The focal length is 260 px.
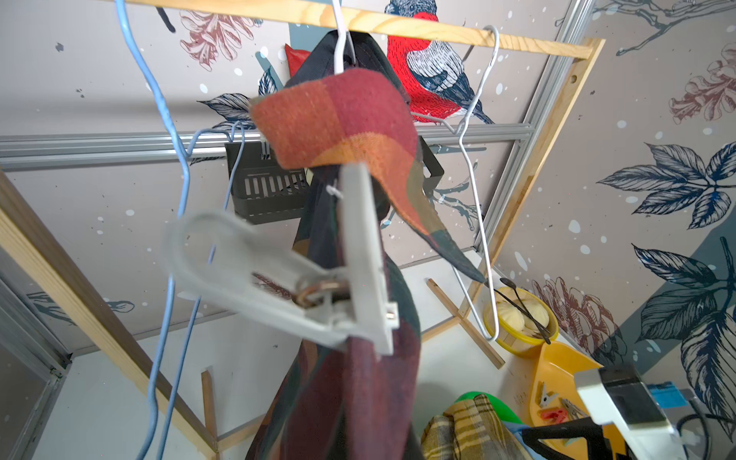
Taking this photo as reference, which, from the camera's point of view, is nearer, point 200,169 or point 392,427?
point 392,427

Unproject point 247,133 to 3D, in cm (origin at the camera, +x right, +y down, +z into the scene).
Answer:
(-21.1, -15.2, 45.7)

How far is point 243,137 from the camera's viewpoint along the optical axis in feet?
1.462

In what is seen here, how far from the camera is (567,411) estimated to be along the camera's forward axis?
1.785ft

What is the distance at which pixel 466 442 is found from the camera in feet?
1.175

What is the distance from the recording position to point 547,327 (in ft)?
2.167

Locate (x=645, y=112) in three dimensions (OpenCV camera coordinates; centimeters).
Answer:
(59.2, -22.3, 54.6)

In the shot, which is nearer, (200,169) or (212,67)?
(212,67)

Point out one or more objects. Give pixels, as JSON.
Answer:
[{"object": "whitish clothespin", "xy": [349, 278]}]

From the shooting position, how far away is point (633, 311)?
618 mm

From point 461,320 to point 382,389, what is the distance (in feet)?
2.286

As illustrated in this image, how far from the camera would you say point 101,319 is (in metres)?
0.211

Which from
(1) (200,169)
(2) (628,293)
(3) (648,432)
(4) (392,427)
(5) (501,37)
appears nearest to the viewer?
(4) (392,427)

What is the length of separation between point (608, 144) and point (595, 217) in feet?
0.551

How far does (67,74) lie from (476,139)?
773 millimetres

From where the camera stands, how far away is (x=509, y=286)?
29.00 inches

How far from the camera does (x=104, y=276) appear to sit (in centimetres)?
52.3

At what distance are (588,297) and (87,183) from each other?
1138mm
